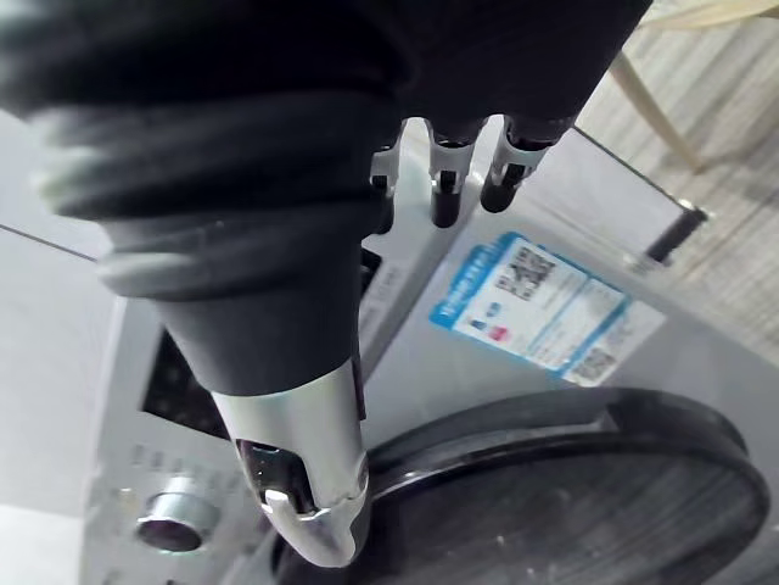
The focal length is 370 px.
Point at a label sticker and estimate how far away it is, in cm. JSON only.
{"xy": [517, 297], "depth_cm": 19.1}
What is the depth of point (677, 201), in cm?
71.6
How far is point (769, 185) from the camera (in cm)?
61.1
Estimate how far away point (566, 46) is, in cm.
6.5
